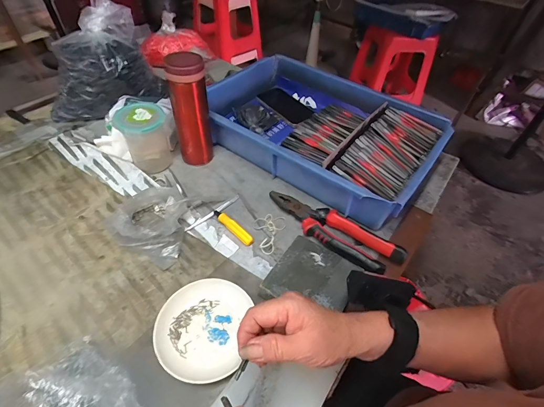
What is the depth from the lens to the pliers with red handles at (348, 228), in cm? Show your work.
Edge pixels: (269, 192), (400, 265)
Real span parallel to the image plane: about 23.4 cm
Span in pixels = sqrt((400 - 269)^2 + (265 - 192)^2) = 150 px
Focal length: about 310 px
Depth = focal length * real span / span in pixels = 310 * 23.4 / 150 = 48.4 cm
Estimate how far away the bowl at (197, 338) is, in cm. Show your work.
Edge pixels: (203, 278), (203, 384)
Real span parallel to the image plane: about 12.9 cm
Span in pixels = 384 - 278 = 106 px
Depth = focal length * real span / span in pixels = 310 * 12.9 / 106 = 37.7 cm
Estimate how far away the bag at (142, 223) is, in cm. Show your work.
Edge pixels: (164, 187), (164, 270)
Real span parallel to the image plane: about 12.5 cm
Span in pixels = 270 - 187 = 83 px
Depth = focal length * real span / span in pixels = 310 * 12.5 / 83 = 46.7 cm
